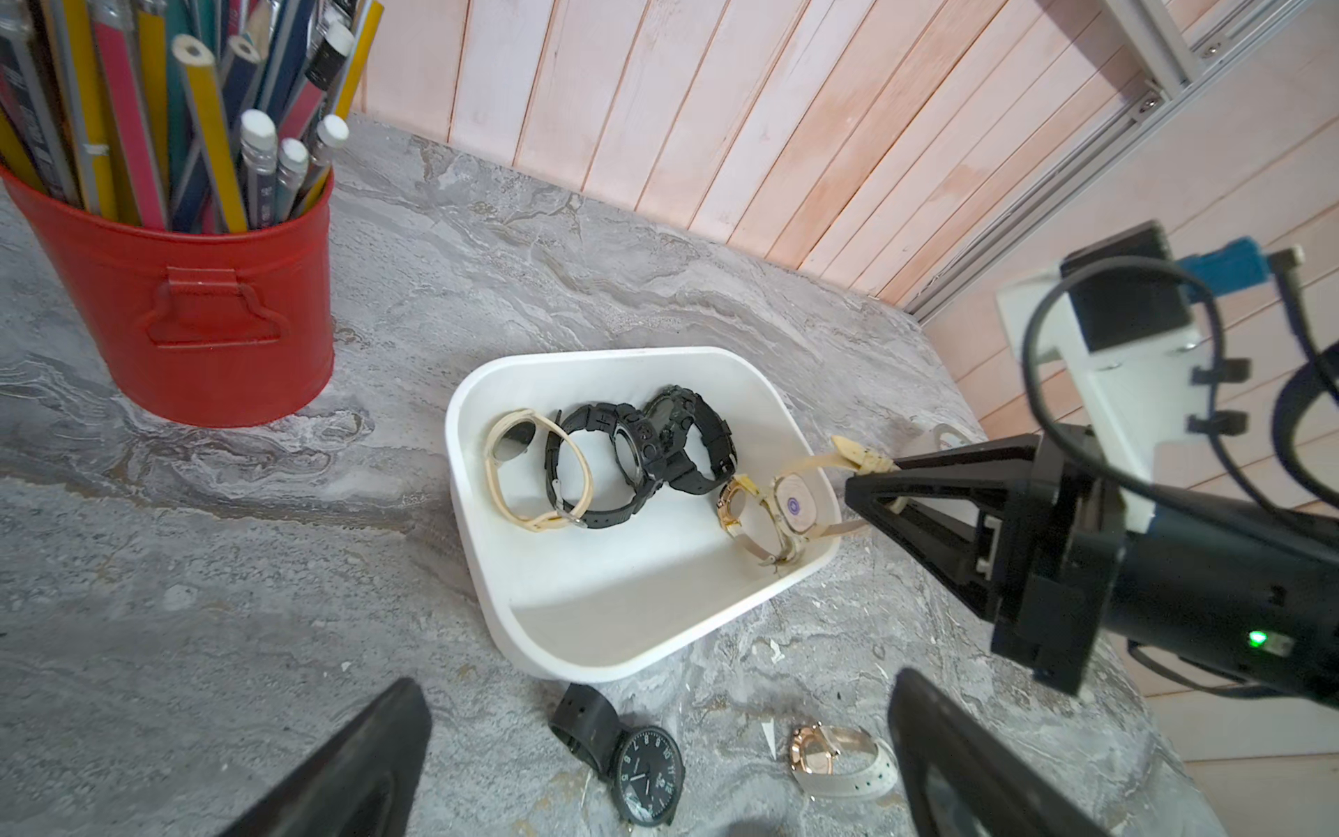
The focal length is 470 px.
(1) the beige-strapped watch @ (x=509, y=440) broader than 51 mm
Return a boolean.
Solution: True
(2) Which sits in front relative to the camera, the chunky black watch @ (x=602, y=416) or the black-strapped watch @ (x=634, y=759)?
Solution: The black-strapped watch.
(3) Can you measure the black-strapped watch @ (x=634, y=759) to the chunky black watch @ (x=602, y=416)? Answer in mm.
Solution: 179 mm.
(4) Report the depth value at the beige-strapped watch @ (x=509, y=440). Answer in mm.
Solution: 284 mm.
